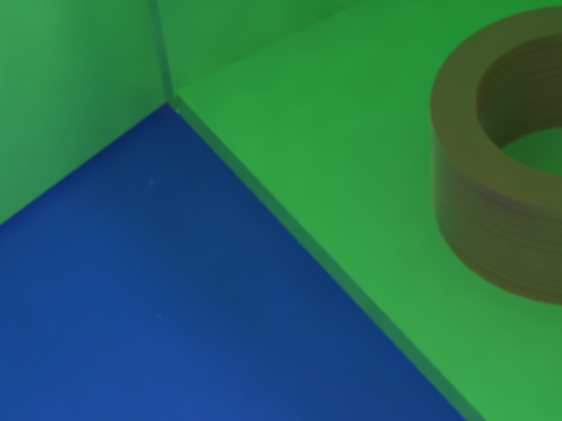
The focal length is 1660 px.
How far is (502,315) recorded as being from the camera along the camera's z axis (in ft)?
1.90

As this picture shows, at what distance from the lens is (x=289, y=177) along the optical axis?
63.5 centimetres

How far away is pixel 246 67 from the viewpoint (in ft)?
2.24

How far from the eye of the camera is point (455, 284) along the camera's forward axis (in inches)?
23.26

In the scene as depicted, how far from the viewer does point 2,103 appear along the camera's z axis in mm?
613
